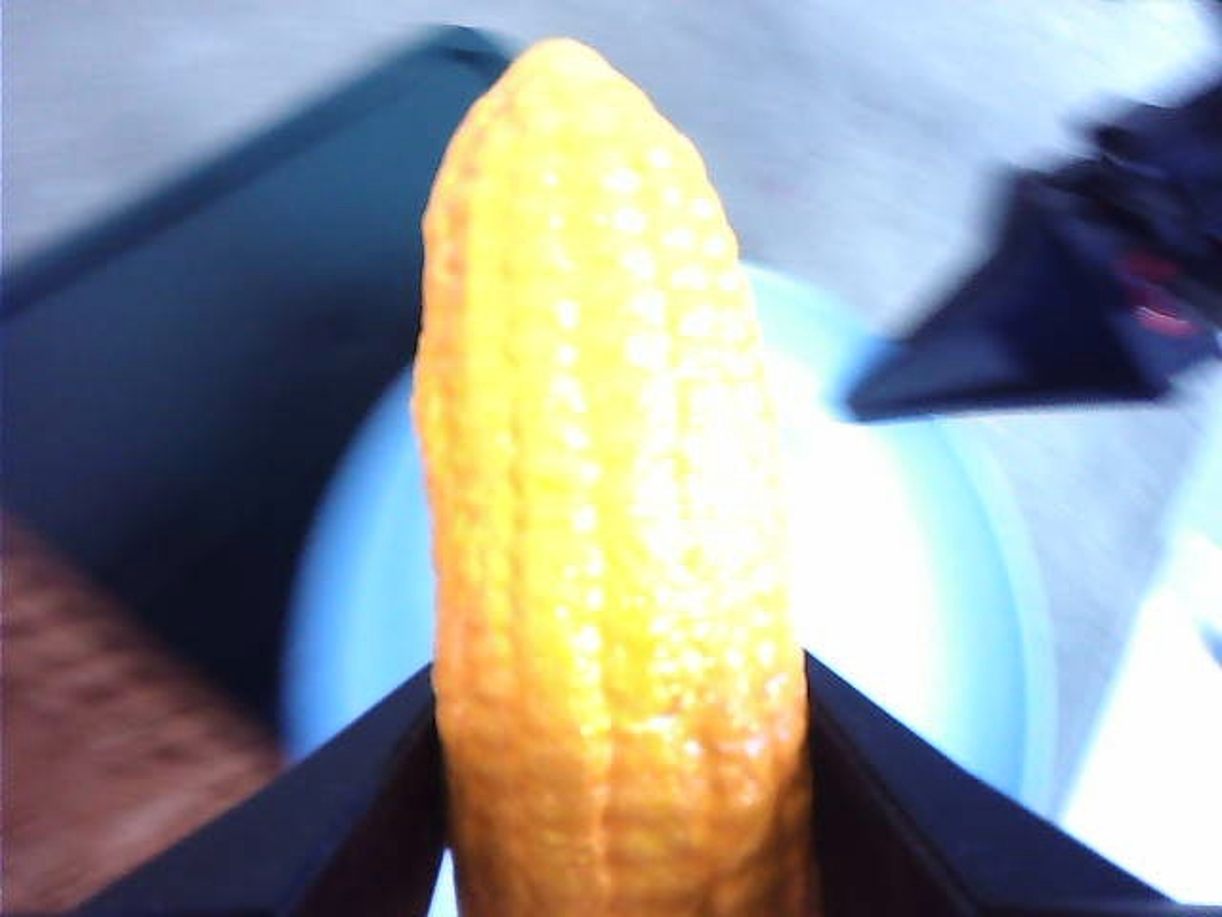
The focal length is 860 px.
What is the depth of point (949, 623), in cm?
31.1
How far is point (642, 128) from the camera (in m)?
0.098
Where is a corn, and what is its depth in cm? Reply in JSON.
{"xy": [602, 518], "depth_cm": 8.3}
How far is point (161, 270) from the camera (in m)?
0.287
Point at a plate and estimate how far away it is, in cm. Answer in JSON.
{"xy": [898, 612], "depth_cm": 30.3}
